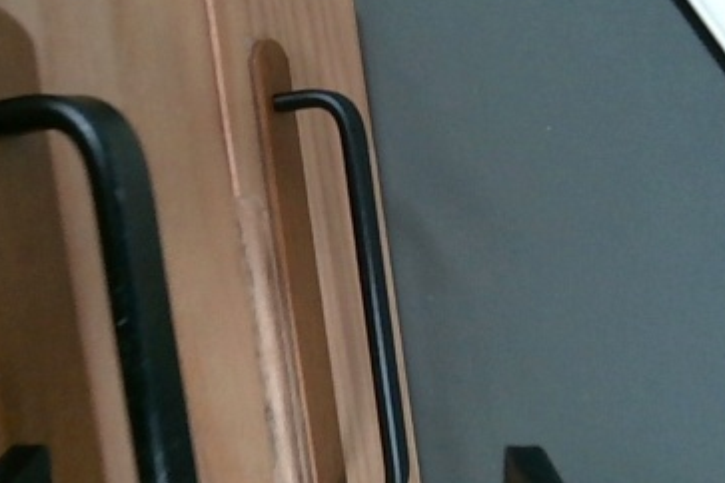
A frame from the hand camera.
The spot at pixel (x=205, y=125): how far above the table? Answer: 18.3 cm.
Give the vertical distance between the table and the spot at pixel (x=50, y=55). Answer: 25.2 cm.
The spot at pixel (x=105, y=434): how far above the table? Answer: 26.0 cm.
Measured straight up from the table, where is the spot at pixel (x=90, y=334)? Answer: 25.8 cm.
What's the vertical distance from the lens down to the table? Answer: 40.3 cm.
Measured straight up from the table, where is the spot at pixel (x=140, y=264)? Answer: 28.2 cm.
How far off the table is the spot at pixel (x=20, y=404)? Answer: 28.3 cm.
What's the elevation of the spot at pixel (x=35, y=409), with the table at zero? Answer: 27.9 cm.
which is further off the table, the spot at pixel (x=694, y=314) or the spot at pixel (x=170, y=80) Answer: The spot at pixel (x=170, y=80).
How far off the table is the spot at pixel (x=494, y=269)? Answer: 0.0 cm.
